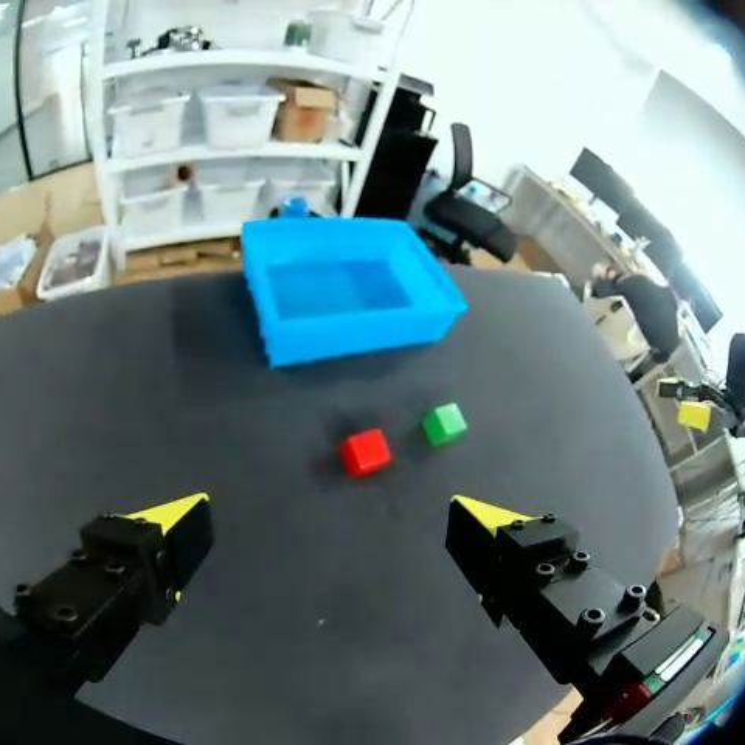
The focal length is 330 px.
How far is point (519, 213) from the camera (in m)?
2.362
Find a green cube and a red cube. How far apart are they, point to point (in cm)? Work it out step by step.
Green cube: pixel (444, 426), depth ≈ 30.7 cm
Red cube: pixel (365, 450), depth ≈ 27.5 cm
Difference in the image plane ≈ 8.4 cm
Depth difference = 30.7 − 27.5 = 3.2 cm
Total distance = √(difference in the image plane² + depth difference²) = √(8.4² + 3.2²) = 9.0 cm
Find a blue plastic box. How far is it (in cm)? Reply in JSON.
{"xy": [340, 286], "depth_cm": 41.3}
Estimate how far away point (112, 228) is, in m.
1.101
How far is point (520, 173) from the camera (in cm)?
190.7
